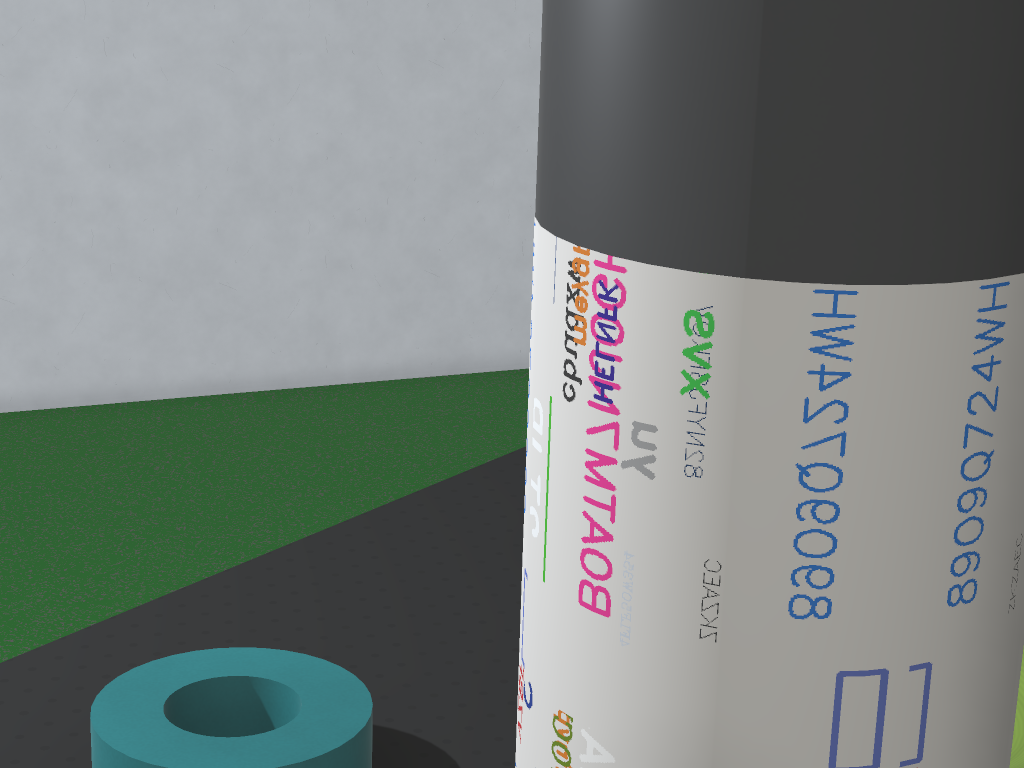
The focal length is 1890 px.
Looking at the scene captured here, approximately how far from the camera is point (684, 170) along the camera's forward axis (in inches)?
10.89

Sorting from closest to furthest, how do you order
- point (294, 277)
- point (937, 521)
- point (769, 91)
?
point (769, 91) → point (937, 521) → point (294, 277)

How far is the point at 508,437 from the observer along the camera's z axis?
280.7 centimetres

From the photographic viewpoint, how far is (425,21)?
293.2 cm

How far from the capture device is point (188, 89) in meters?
2.819

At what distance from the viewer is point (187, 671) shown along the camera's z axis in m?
0.457

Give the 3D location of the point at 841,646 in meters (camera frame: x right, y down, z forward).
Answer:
(0.051, 0.040, 0.291)

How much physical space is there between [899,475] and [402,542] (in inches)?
12.86

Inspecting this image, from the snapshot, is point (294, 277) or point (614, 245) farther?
point (294, 277)

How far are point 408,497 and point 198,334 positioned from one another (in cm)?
234.1

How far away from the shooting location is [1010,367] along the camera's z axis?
28.9cm

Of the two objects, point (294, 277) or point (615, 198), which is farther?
point (294, 277)

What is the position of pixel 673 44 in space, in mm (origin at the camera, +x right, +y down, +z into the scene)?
(23, -49, 273)

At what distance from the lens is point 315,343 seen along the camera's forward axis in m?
3.008

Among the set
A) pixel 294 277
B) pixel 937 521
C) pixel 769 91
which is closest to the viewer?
pixel 769 91

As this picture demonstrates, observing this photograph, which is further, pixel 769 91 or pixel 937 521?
pixel 937 521

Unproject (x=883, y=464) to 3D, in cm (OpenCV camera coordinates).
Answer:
(5.6, 1.2, 28.3)

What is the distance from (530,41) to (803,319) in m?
2.783

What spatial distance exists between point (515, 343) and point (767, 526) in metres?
2.861

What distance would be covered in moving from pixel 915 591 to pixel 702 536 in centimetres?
3.4

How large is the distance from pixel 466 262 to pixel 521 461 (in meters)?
2.407

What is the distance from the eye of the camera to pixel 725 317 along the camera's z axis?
0.279m

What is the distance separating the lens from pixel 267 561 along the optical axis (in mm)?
577
